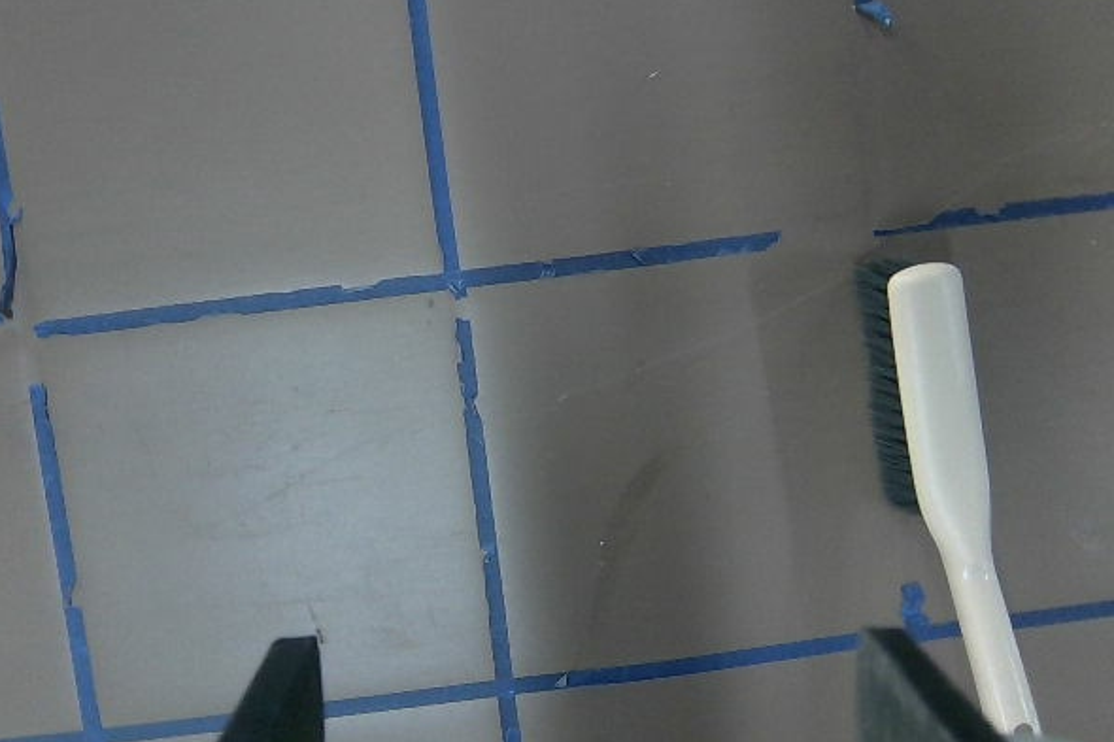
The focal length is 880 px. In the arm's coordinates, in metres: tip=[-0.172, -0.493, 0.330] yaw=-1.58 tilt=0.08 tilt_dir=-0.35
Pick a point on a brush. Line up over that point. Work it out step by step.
Brush: pixel (935, 459)
Spot straight below the gripper: (526, 420)
Offset right in the image ≈ 0.206 m
Offset up in the image ≈ -0.017 m
Image right, in the arm's axes = (cos(yaw), sin(yaw)) = (cos(-1.58), sin(-1.58)) = (-0.009, -1.000)
Image up, in the arm's axes = (-sin(yaw), cos(yaw)) = (1.000, -0.009)
Move = offset right · image right + offset up · image up = 0.206 · (-0.009, -1.000) + (-0.017) · (1.000, -0.009) = (-0.019, -0.206) m
Target = tip + move = (-0.172, -0.493) + (-0.019, -0.206) = (-0.191, -0.699) m
Distance to move = √((-0.019)² + (-0.206)²) = 0.207 m
Lined up before moving (within 0.02 m)? 0.207 ≥ 0.02, so no
